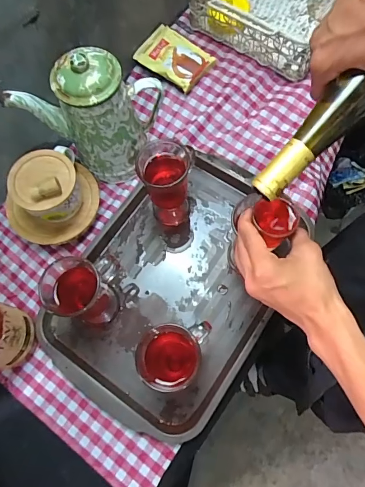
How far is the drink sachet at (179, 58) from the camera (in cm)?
65.1
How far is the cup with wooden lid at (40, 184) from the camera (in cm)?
54.4
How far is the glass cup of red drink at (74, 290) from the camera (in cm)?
52.2
